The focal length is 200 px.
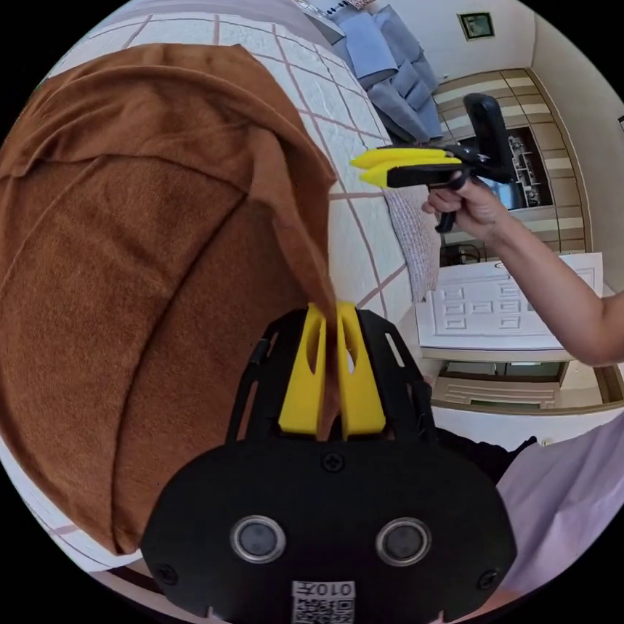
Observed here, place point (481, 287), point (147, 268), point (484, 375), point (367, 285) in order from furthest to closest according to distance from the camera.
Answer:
point (484, 375), point (481, 287), point (367, 285), point (147, 268)

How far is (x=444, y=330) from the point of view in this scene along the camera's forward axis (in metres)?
2.066

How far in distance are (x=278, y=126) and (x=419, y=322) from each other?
250.6 centimetres

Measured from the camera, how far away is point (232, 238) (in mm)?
193

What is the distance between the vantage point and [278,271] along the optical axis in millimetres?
231

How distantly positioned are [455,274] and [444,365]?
2234 mm

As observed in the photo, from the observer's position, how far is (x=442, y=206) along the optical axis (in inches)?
7.96

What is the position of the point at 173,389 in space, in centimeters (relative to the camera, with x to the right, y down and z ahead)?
(-12.4, 6.9, 15.3)

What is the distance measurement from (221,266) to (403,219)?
0.452 m

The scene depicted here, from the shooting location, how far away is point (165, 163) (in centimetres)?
13.3

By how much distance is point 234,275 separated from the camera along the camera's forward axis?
19.5 centimetres

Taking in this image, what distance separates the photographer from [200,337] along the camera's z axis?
0.173 metres

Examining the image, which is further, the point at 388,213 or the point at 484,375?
the point at 484,375

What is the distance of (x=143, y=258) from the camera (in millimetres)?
134

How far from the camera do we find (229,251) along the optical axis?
0.627 ft

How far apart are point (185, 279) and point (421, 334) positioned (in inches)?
102.28

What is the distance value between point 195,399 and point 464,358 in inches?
105.15

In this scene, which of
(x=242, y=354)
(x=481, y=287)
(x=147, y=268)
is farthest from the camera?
(x=481, y=287)

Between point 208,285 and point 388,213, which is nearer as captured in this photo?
point 208,285

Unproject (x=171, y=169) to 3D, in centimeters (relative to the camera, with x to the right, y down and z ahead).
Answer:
(-13.6, -13.2, 13.8)

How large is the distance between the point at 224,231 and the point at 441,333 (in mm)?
2514

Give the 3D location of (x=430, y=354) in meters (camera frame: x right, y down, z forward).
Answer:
(1.492, 0.553, 2.300)

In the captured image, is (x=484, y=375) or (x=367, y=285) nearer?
(x=367, y=285)
